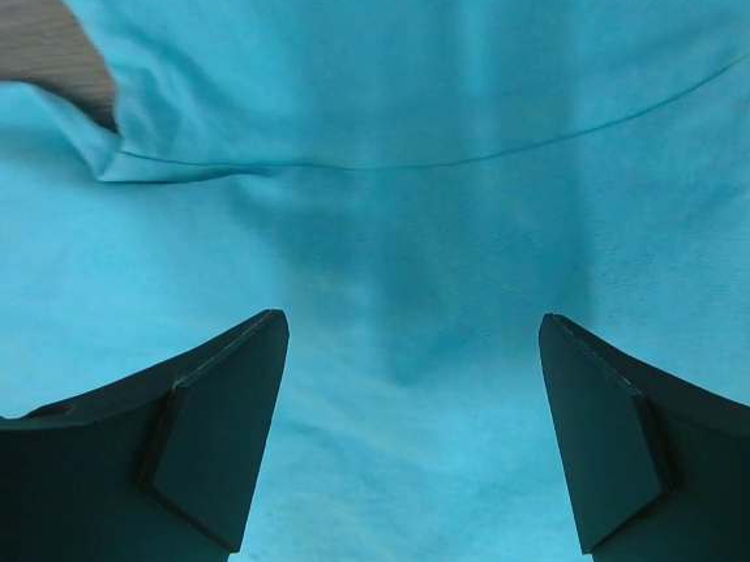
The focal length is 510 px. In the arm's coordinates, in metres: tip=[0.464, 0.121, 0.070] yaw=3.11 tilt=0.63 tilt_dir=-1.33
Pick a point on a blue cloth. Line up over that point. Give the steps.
Blue cloth: pixel (424, 151)
Going straight down, the gripper lands at: (433, 280)
Offset right in the picture ≈ -0.004 m
Offset up in the picture ≈ 0.047 m
Picture right, in the arm's axes = (cos(yaw), sin(yaw)) = (cos(3.11), sin(3.11)) = (-1.000, 0.032)
Picture up, in the arm's axes = (-sin(yaw), cos(yaw)) = (-0.032, -1.000)
Move = offset right × picture right + offset up × picture up = -0.004 × (-1.000, 0.032) + 0.047 × (-0.032, -1.000) = (0.002, -0.047) m
New position = tip + move = (0.464, 0.121) + (0.002, -0.047) = (0.466, 0.074) m
Length of the move = √(0.002² + (-0.047)²) = 0.047 m
Lined up before the move (within 0.02 m)? 0.047 ≥ 0.02, so no
